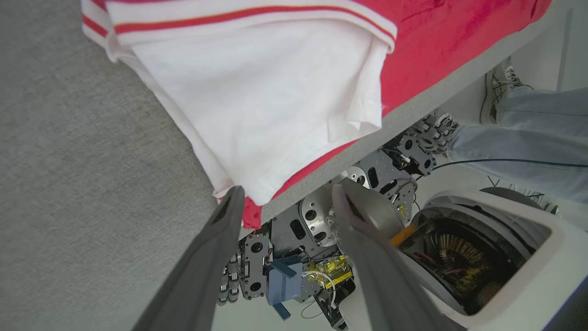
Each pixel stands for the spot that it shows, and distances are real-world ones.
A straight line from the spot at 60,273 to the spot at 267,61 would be 0.205 m long.
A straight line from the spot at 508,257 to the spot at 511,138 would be 0.561 m long.
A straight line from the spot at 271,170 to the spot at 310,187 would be 0.074 m long.
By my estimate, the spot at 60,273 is 0.152 m from the camera.
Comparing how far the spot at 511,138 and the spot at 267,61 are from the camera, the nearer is the spot at 267,61.
